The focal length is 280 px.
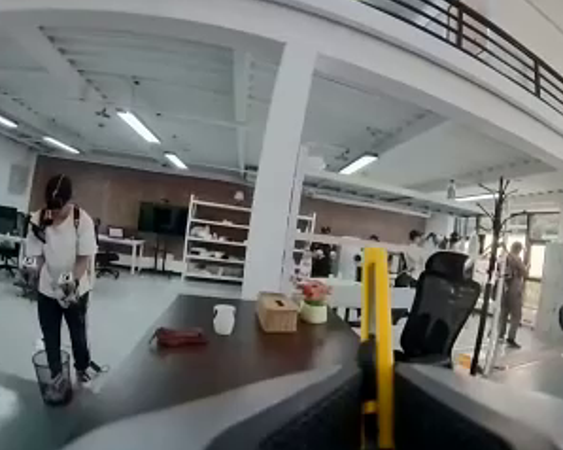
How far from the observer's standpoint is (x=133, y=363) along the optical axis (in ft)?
2.33

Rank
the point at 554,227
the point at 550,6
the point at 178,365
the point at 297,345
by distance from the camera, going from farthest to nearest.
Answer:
the point at 554,227 > the point at 550,6 > the point at 297,345 > the point at 178,365

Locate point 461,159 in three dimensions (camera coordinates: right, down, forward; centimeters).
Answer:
(245.8, -95.8, 337.2)

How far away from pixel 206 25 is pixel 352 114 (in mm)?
1814

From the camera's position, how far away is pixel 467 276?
1.26m

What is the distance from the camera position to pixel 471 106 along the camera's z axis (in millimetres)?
1788

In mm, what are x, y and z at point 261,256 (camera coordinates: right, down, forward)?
(-113, 173, 1634)

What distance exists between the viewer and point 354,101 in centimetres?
262.4

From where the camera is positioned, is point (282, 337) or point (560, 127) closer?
point (282, 337)

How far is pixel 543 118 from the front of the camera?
1821 mm

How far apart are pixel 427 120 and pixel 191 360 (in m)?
2.75

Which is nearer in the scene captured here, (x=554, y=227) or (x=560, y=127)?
(x=560, y=127)

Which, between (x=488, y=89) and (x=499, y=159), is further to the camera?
(x=499, y=159)

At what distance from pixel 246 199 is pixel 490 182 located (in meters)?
4.18

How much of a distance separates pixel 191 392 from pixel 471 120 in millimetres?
2480

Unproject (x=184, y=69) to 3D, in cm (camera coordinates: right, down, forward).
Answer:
(-99.0, -145.8, 263.6)

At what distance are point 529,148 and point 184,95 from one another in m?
3.77

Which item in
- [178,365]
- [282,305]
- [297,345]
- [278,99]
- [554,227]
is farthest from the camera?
[554,227]

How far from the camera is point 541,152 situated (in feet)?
6.50

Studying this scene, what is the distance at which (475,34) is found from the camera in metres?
2.04

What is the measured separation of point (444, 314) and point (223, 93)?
117.96 inches

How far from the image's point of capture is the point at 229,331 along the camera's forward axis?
100.2cm

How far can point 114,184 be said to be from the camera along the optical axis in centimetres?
533.1
